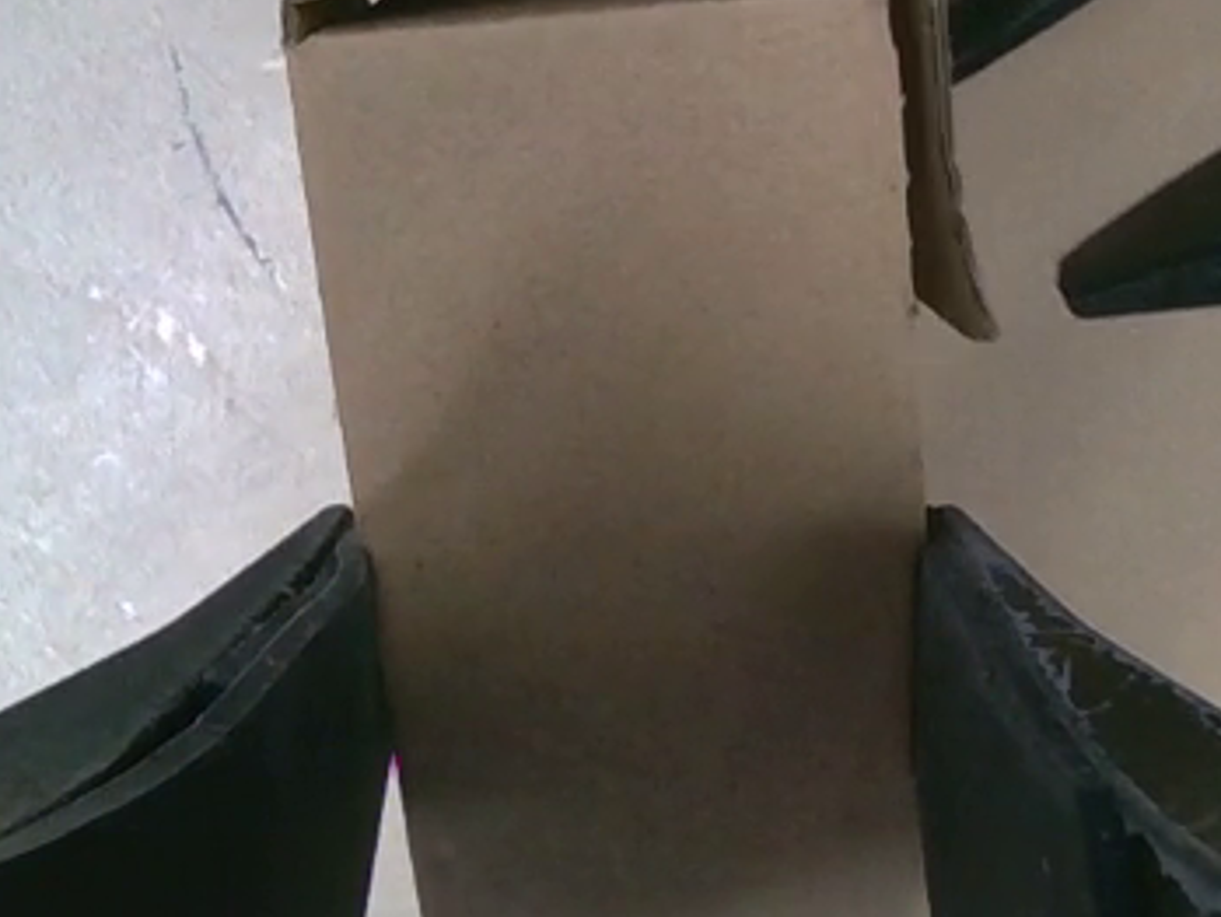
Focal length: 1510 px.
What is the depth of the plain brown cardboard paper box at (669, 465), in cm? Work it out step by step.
Physical size ≈ 4.9 cm
Opposite edges: (356, 506), (918, 434)
Size in pixels = √((918 - 356)² + (506 - 434)²) = 567 px
Depth = focal length × physical size / size in pixels = 1510 × 4.9 / 567 = 13.0 cm
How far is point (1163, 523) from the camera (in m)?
0.24
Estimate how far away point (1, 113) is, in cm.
20.3
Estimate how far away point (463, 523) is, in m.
0.13
